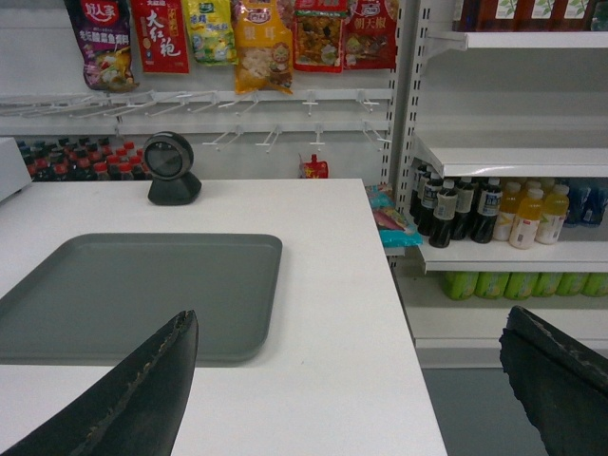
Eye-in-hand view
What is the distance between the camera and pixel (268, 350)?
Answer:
Approximately 42 cm.
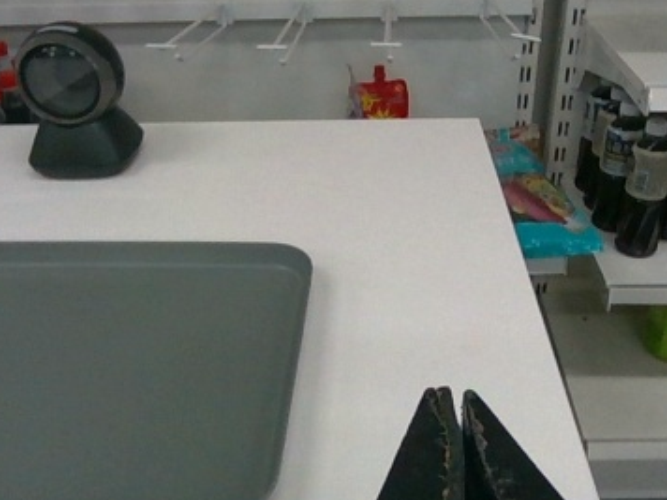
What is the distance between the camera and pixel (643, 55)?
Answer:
Approximately 100 cm.
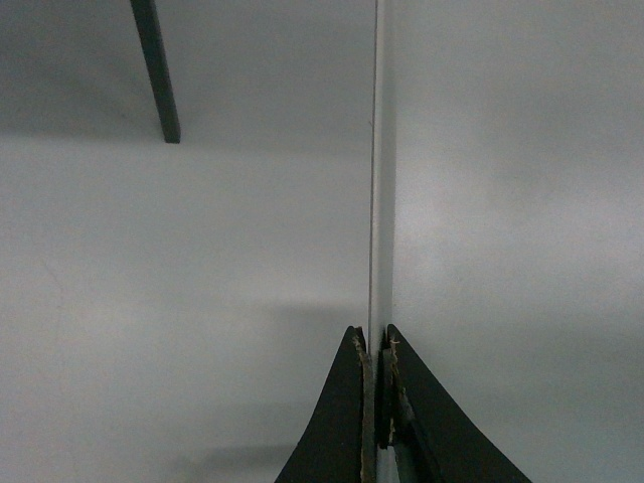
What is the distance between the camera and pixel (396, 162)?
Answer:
Approximately 11 cm.
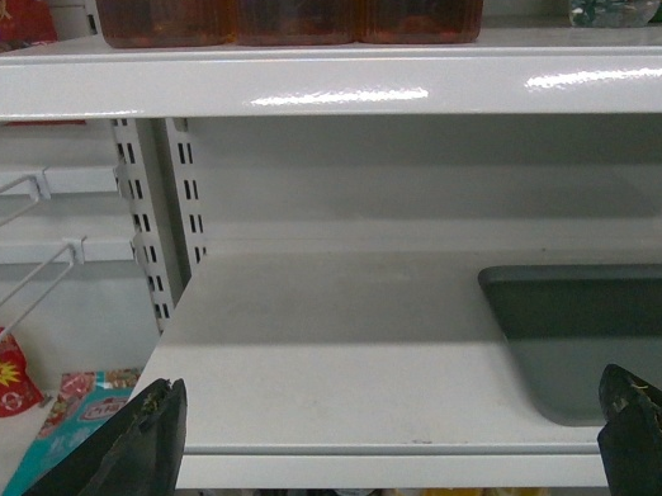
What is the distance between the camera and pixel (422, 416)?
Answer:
Approximately 43 cm.
